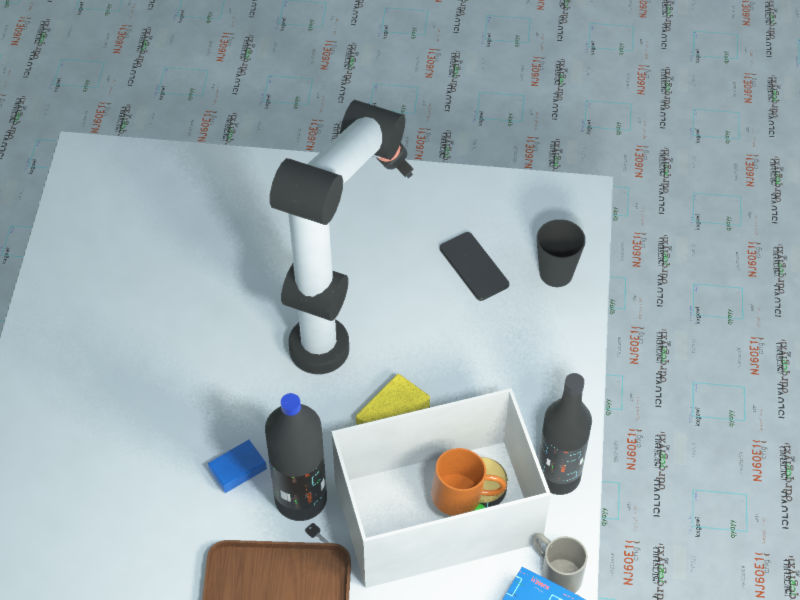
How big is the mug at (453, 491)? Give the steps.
True size ≈ 10.5 cm
Edge pixels: (438, 508), (483, 462)
Apparent size = √((483 − 438)² + (508 − 462)²) = 64 px
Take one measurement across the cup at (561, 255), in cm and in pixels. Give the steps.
True size ≈ 12.2 cm
Edge pixels: (561, 219), (561, 286)
Apparent size = 286 − 219 = 67 px
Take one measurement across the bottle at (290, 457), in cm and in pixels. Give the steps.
True size ≈ 8.4 cm
Edge pixels: (269, 459), (323, 454)
Apparent size = √((323 − 269)² + (459 − 454)²) = 54 px
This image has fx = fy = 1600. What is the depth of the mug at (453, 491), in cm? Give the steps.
Distance = focal length × true size ÷ apparent size = 1600 × 10.5 ÷ 64 = 262.5 cm
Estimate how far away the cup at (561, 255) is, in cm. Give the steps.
Distance = focal length × true size ÷ apparent size = 1600 × 12.2 ÷ 67 = 291.3 cm
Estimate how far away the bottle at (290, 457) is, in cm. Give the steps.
Distance = focal length × true size ÷ apparent size = 1600 × 8.4 ÷ 54 = 248.9 cm
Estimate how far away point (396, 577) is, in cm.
257.5
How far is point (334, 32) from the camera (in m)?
4.285
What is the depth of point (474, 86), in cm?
417.6
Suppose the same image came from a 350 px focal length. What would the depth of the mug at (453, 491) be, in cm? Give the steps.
Distance = focal length × true size ÷ apparent size = 350 × 10.5 ÷ 64 = 57.4 cm
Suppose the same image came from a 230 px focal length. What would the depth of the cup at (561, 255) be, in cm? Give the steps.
Distance = focal length × true size ÷ apparent size = 230 × 12.2 ÷ 67 = 41.9 cm
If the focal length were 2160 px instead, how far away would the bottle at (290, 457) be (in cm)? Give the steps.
Distance = focal length × true size ÷ apparent size = 2160 × 8.4 ÷ 54 = 336.0 cm
